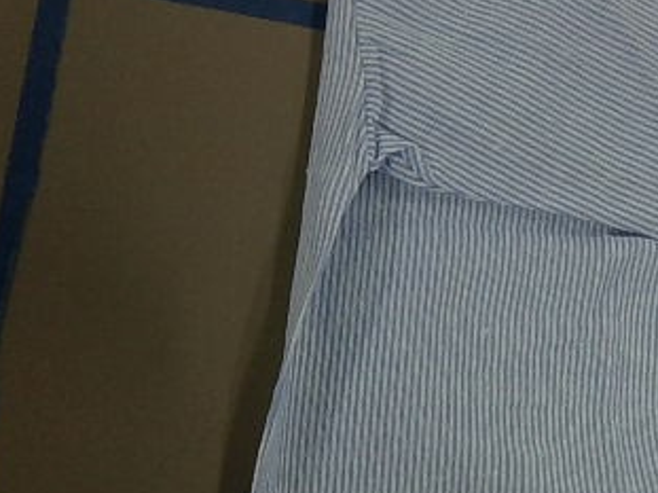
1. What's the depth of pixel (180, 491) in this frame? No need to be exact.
Around 31 cm.
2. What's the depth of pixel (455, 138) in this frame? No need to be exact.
Around 34 cm.
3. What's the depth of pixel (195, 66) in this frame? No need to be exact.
Around 34 cm.
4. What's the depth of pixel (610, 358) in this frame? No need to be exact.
Around 33 cm.
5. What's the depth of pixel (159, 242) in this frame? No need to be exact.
Around 32 cm.
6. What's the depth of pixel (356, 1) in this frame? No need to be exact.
Around 35 cm.
